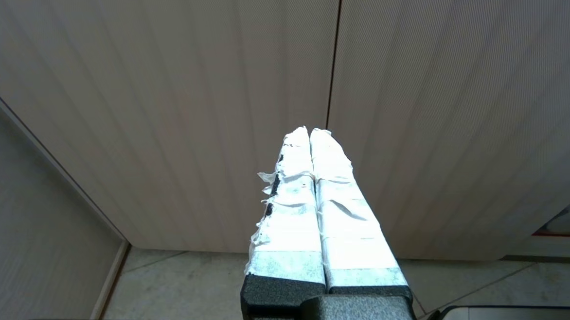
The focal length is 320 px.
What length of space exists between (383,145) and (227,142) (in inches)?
8.37

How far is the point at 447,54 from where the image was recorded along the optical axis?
12.71 inches

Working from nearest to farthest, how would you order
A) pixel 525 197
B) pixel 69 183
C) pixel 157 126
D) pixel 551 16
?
1. pixel 551 16
2. pixel 157 126
3. pixel 525 197
4. pixel 69 183

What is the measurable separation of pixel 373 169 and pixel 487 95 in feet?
0.569

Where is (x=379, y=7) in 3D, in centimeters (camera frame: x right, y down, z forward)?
(8.6, -13.9, 28.9)

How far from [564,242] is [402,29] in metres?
0.688

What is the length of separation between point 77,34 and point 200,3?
0.139m

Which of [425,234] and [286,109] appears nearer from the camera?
[286,109]

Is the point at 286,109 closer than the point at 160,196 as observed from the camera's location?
Yes

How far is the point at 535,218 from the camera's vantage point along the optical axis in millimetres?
563

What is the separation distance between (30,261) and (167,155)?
0.306m

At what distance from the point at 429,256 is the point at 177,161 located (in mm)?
571

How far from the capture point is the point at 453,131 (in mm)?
406

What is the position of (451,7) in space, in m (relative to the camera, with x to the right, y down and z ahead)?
(0.151, -0.138, 0.286)

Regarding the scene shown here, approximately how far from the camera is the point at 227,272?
756 millimetres

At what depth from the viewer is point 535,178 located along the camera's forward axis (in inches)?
18.74

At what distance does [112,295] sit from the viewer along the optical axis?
0.728 meters

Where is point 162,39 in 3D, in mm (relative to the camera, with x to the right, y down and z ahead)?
(-124, -123, 322)

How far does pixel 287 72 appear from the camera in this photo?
1.138 ft

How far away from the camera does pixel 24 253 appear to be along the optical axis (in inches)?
19.96

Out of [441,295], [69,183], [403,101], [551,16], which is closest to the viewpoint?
[551,16]

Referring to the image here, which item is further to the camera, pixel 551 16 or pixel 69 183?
pixel 69 183

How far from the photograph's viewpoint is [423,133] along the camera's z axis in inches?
16.17
